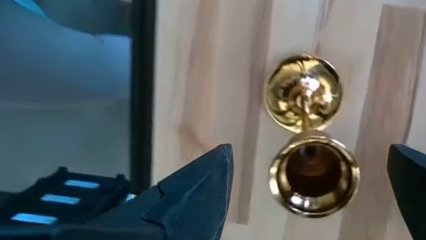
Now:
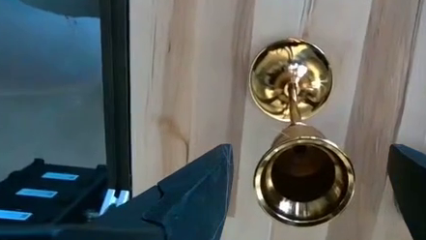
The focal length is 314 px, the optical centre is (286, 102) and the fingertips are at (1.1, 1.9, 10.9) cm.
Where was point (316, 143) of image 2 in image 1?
[324, 142]
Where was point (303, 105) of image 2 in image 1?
[314, 116]
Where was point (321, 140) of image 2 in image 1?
[328, 139]
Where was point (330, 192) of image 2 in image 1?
[337, 186]
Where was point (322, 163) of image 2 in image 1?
[330, 163]
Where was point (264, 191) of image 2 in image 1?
[279, 181]
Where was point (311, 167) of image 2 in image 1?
[320, 168]
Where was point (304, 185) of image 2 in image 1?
[314, 183]
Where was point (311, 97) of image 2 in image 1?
[322, 109]
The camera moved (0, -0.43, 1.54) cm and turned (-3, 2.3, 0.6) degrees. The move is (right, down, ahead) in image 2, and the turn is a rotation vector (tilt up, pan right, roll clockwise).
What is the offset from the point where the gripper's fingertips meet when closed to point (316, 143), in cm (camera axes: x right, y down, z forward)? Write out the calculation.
Same point in image 1: (324, 142)
Lens distortion: small
Without the rotation = (324, 142) rotated by (3, -2.3, -0.6) degrees = (311, 125)
Parallax in y = 125 - 143 = -18 px
Pixels from centre = 125 - 102 = 23 px
Depth = (focal length · move down - pixels from centre · move ahead) / parallax = (314 · (-0.43) - 23 · 1.54) / (-18) = (-135.02 - 35.42) / (-18) = -170.44 / (-18) = 9.5 cm
Right of the camera = (x - centre x) · depth / focal length = (316 - 286) · 9.5 / 314 = 0.9 cm
Down from the camera = (y - centre y) · depth / focal length = (143 - 102) · 9.5 / 314 = 1.2 cm
Offset = (right, down, depth) - fingertips = (0.9, 1.2, 9.5) - (1.1, 1.9, 10.9) = (-0.2, -0.7, -1.4) cm
Is that point where the fingertips would close? maybe
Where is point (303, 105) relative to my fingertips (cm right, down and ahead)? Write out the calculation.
Same point in image 1: (314, 116)
Lens distortion: small
Without the rotation = (314, 116) rotated by (3, -2.3, -0.6) degrees = (301, 99)
Parallax in y = 99 - 105 = -6 px, too small to triangulate
Estimated depth ≈ 25.3 cm
Right of the camera = (x - centre x) · depth / focal length = (303 - 286) · 25.3 / 314 = 1.4 cm
Down from the camera = (y - centre y) · depth / focal length = (105 - 102) · 25.3 / 314 = 0.2 cm
Offset = (right, down, depth) - fingertips = (1.4, 0.2, 25.3) - (1.1, 1.9, 10.9) = (0.3, -1.7, 14.4) cm
Is that point where the fingertips would close? no
